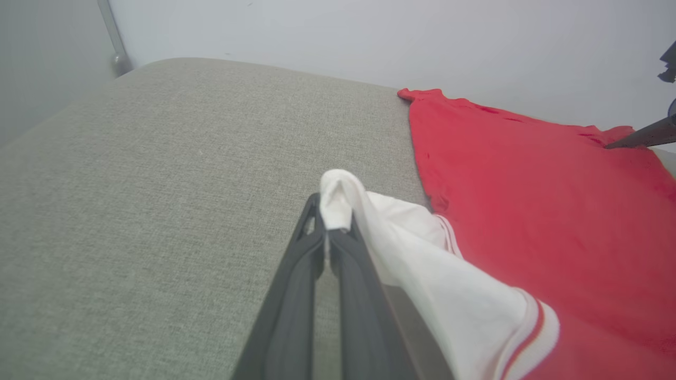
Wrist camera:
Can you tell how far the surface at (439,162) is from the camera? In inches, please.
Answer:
10.0 inches
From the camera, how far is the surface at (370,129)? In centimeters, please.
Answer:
28.7 centimeters
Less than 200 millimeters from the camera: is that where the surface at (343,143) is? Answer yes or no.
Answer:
No
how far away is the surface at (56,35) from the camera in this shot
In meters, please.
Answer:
0.470 meters
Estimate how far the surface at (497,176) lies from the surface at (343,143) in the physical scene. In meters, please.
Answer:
0.159 meters
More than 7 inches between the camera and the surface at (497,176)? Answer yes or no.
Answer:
Yes
